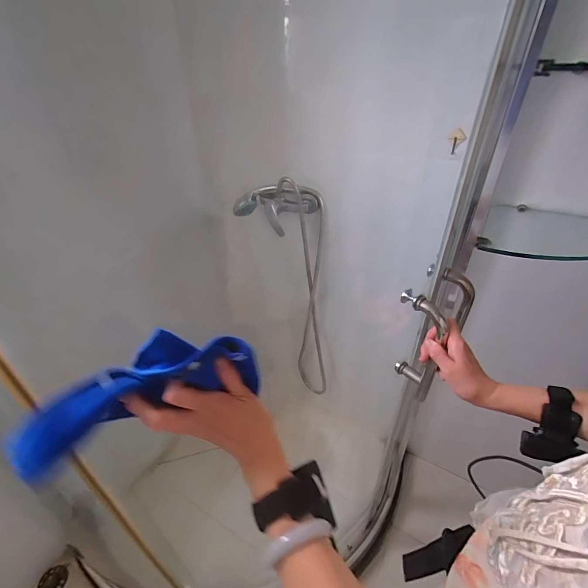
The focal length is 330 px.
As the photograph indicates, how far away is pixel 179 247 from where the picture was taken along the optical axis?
101.5 cm

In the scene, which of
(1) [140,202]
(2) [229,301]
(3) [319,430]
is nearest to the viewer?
(1) [140,202]

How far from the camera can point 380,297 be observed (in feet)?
3.76

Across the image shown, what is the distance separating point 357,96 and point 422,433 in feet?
3.63

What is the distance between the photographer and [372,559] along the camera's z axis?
1016 millimetres

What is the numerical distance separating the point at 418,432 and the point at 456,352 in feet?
2.91

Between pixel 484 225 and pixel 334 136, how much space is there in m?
0.39

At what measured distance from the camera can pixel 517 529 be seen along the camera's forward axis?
25.3 centimetres

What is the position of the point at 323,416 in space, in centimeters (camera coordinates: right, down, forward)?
(12.0, 50.8, 135.3)

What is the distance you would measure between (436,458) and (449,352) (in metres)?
0.95

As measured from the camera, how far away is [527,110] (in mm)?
511

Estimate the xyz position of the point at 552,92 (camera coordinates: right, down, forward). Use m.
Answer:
(0.385, -0.299, 0.486)

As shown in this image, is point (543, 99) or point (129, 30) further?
point (129, 30)

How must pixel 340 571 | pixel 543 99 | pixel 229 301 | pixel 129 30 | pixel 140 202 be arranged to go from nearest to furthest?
1. pixel 340 571
2. pixel 543 99
3. pixel 129 30
4. pixel 140 202
5. pixel 229 301

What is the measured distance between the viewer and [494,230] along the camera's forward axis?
2.313ft

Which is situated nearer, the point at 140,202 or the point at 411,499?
the point at 140,202

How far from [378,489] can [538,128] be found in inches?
42.40

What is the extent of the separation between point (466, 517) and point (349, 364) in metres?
0.62

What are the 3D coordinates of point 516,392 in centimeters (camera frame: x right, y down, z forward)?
(28.6, 12.6, 41.9)

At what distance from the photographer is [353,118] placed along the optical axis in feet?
2.27

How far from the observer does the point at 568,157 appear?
580mm

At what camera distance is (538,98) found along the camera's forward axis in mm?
493

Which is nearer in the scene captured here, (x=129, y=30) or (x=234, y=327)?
(x=129, y=30)
